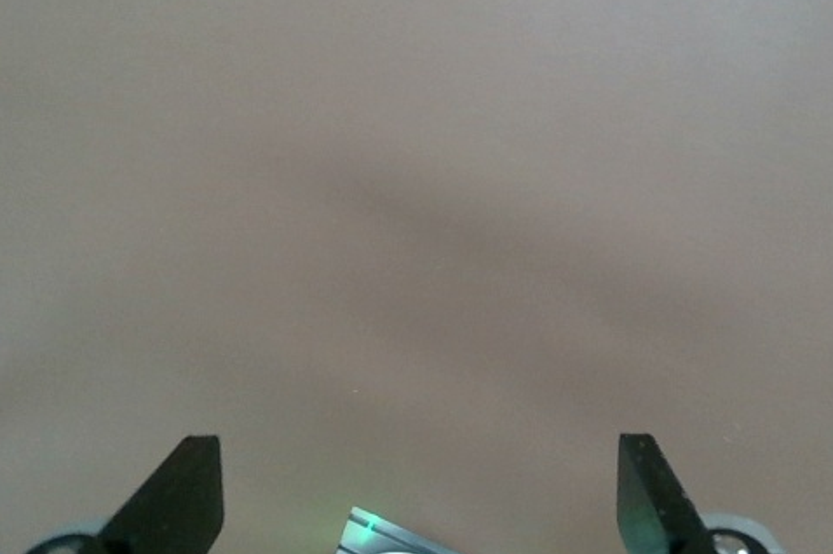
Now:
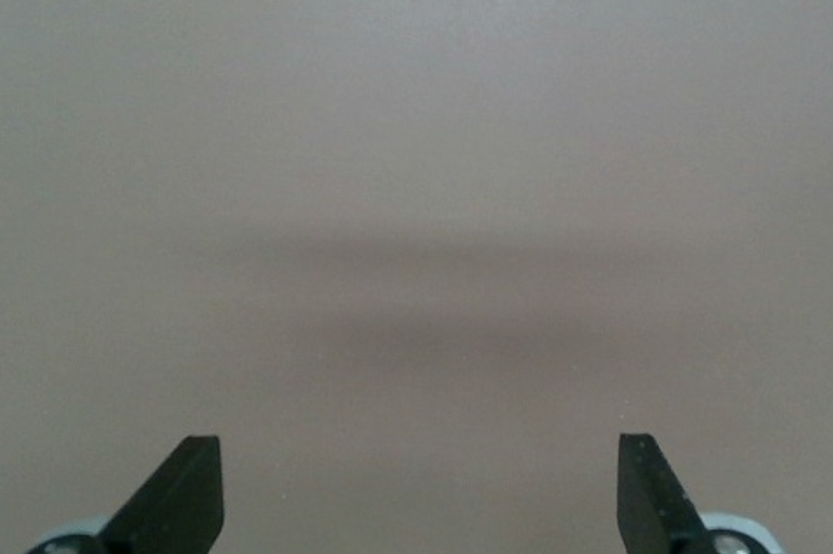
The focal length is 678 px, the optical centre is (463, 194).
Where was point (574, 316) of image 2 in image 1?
[716, 316]
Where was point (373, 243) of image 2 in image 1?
[533, 170]
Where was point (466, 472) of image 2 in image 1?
[544, 433]
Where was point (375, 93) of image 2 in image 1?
[590, 13]
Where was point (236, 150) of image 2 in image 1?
[425, 29]
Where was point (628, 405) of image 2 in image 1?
[739, 427]
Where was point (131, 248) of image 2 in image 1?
[290, 96]
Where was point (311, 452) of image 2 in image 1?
[397, 356]
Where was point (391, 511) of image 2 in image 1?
[455, 442]
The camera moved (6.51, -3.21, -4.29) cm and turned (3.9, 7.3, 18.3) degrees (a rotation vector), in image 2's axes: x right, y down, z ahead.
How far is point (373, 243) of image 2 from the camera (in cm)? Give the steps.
Match in image 1: (533, 170)
Lens distortion: small
Corrected for the turn = (533, 170) rotated by (-3.9, -7.3, -18.3) degrees = (444, 208)
Parallax in x = 444 - 373 = 71 px
Pixels from centre = 444 - 463 = -19 px
Depth = (focal length · move right - pixels from centre · move ahead) / parallax = (678 · 6.51 - (-19) · (-4.29)) / 71 = (4413.78 - 81.51) / 71 = 4332.27 / 71 = 61.0 cm
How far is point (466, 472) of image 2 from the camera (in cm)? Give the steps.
Match in image 1: (544, 433)
Lens distortion: small
Corrected for the turn = (544, 433) rotated by (-3.9, -7.3, -18.3) degrees = (539, 457)
Parallax in x = 539 - 466 = 73 px
Pixels from centre = 539 - 463 = 76 px
Depth = (focal length · move right - pixels from centre · move ahead) / parallax = (678 · 6.51 - 76 · (-4.29)) / 73 = (4413.78 - (-326.04)) / 73 = 4739.82 / 73 = 64.9 cm
